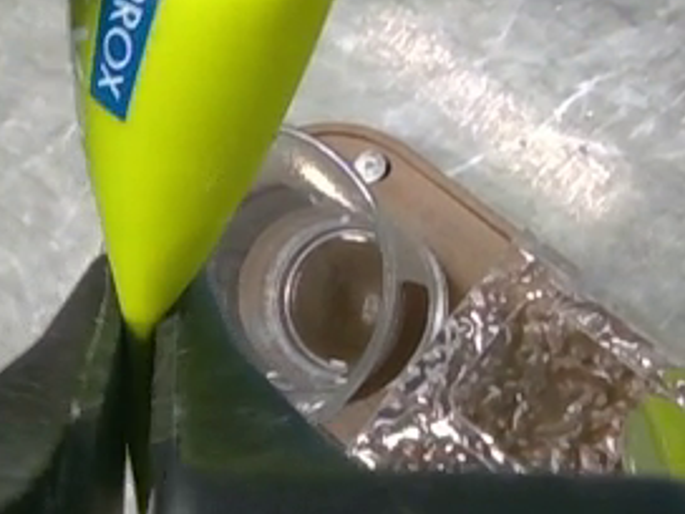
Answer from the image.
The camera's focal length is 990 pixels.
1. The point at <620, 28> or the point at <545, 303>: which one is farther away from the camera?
the point at <620, 28>
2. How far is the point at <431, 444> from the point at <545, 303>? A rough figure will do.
0.05 meters
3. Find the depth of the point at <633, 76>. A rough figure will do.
0.37 meters
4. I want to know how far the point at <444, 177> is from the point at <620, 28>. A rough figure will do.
0.09 meters
